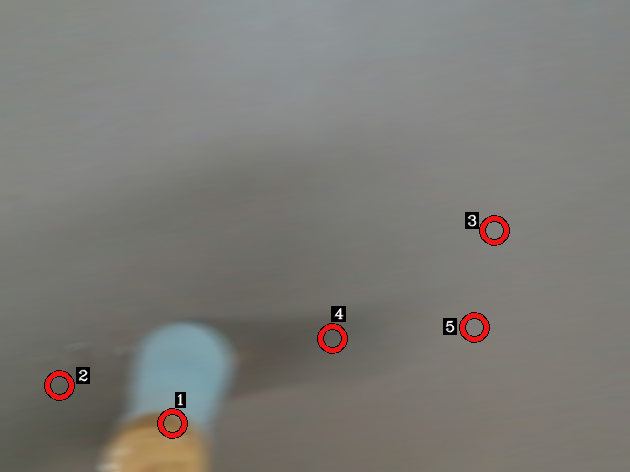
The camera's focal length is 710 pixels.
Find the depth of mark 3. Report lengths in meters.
0.534
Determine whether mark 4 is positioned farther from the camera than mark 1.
Yes
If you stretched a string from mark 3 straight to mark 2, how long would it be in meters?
0.351
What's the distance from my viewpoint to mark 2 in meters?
0.533
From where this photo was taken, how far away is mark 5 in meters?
0.549
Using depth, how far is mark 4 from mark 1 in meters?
0.178
